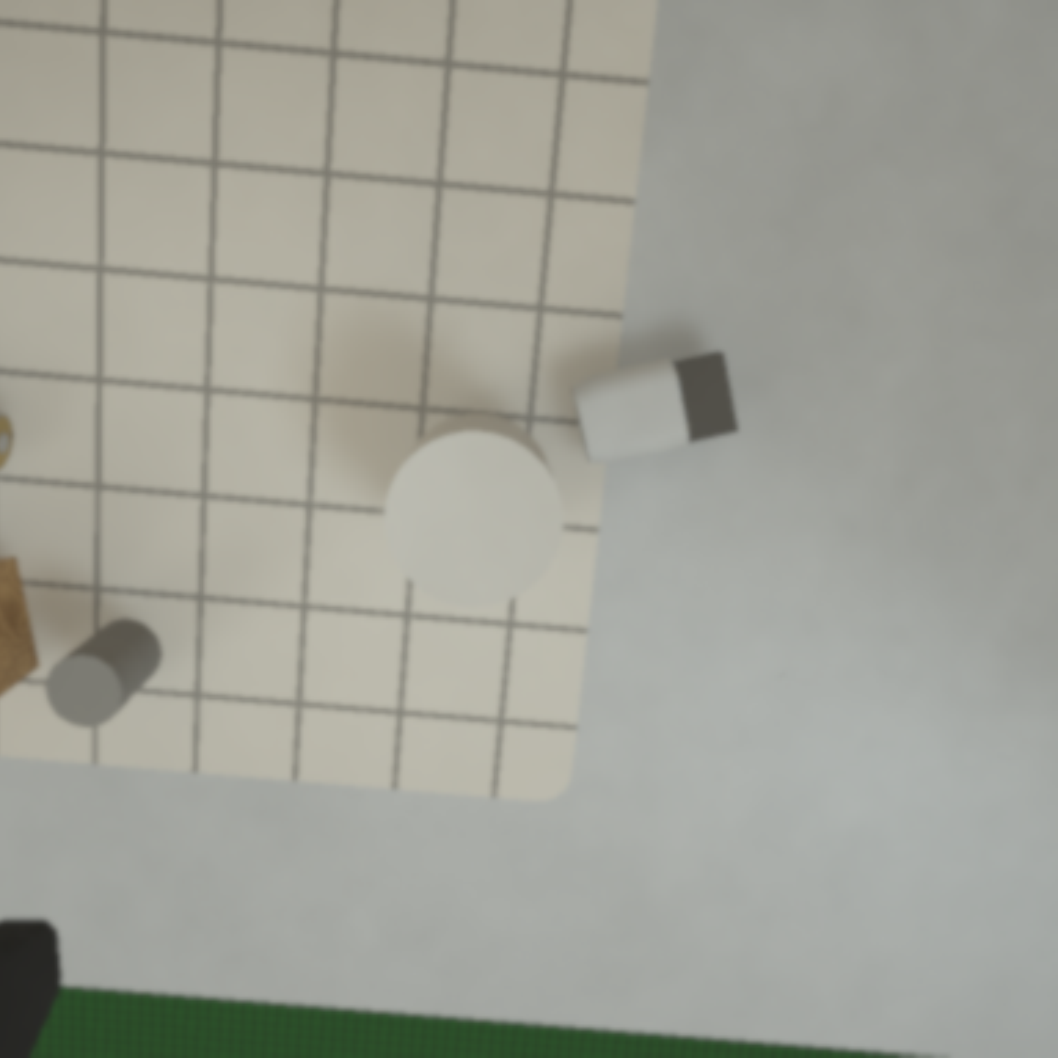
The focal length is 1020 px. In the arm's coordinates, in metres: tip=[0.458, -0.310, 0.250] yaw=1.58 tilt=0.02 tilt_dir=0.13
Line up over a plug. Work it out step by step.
Plug: at (654, 406)
Going straight down, the gripper lands at: (534, 554)
Error right in the image ~ 0.036 m
Error up in the image ~ 0.036 m
Image right, in the arm's axes = (cos(yaw), sin(yaw)) = (cos(1.58), sin(1.58)) = (-0.009, 1.000)
Image up, in the arm's axes = (-sin(yaw), cos(yaw)) = (-1.000, -0.009)
Move = error right * image right + error up * image up = 0.036 * (-0.009, 1.000) + 0.036 * (-1.000, -0.009) = (-0.036, 0.036) m
New position = tip + move = (0.458, -0.310) + (-0.036, 0.036) = (0.422, -0.274) m
Distance to move = sqrt((-0.036)**2 + 0.036**2) = 0.051 m
Lined up before moving (within 0.02 m)? 0.051 >= 0.02, so no
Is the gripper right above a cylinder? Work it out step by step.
Cylinder: at (103, 673)
Going straight down, the gripper lands at: (534, 554)
Error right in the image ~ -0.124 m
Error up in the image ~ -0.039 m
Image right, in the arm's axes = (cos(yaw), sin(yaw)) = (cos(1.58), sin(1.58)) = (-0.009, 1.000)
Image up, in the arm's axes = (-sin(yaw), cos(yaw)) = (-1.000, -0.009)
Move = error right * image right + error up * image up = -0.124 * (-0.009, 1.000) + (-0.039) * (-1.000, -0.009) = (0.040, -0.124) m
New position = tip + move = (0.458, -0.310) + (0.040, -0.124) = (0.498, -0.434) m
Distance to move = sqrt(0.040**2 + (-0.124)**2) = 0.130 m
Lined up (within 0.02 m)? 0.130 >= 0.02, so no
